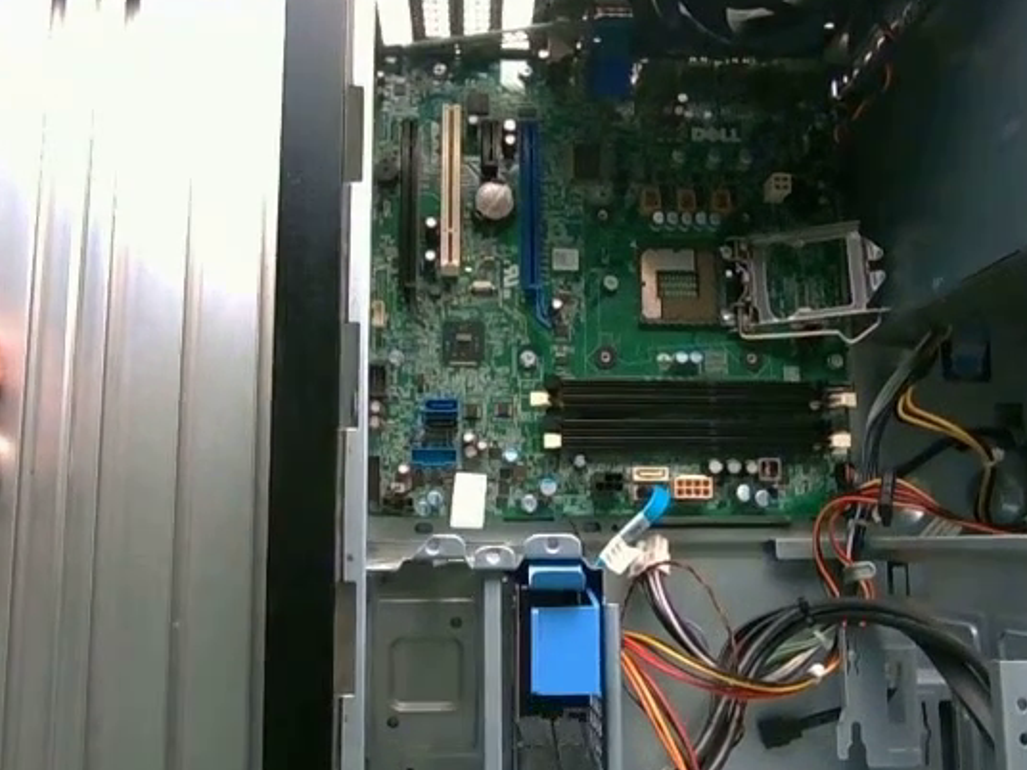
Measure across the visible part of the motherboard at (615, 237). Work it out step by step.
True span ~ 22.5 cm
Opposite edges: (611, 516), (618, 79)
Span in the image = sqrt((618 - 611)**2 + (516 - 79)**2) = 437 px
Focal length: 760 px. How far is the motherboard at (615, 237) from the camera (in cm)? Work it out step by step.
Depth = focal length * true span / span in the image = 760 * 22.5 / 437 = 39.1 cm
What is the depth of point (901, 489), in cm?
34.1
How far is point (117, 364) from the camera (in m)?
0.390
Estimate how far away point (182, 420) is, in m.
0.388
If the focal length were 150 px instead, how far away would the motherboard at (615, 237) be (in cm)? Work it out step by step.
Depth = focal length * true span / span in the image = 150 * 22.5 / 437 = 7.7 cm
